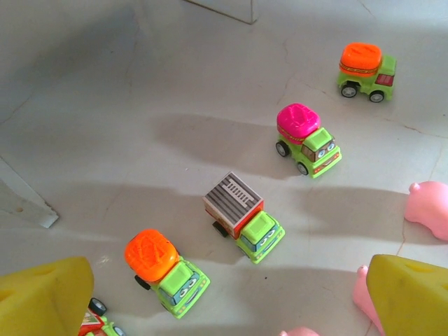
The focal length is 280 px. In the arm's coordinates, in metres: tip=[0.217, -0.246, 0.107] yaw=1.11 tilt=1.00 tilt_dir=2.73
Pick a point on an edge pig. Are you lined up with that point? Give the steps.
Edge pig: pixel (428, 209)
Spot straight below the gripper: (241, 299)
Error right in the image ≈ 0.118 m
Error up in the image ≈ 0.046 m
Image right, in the arm's axes = (cos(yaw), sin(yaw)) = (cos(1.11), sin(1.11)) = (0.445, 0.896)
Image up, in the arm's axes = (-sin(yaw), cos(yaw)) = (-0.896, 0.445)
Move = error right * image right + error up * image up = 0.118 * (0.445, 0.896) + 0.046 * (-0.896, 0.445) = (0.011, 0.126) m
Target = tip + move = (0.217, -0.246) + (0.011, 0.126) = (0.228, -0.120) m
Distance to move = sqrt(0.011^2 + 0.126^2) = 0.126 m
Lined up (within 0.02 m)? 0.126 >= 0.02, so no
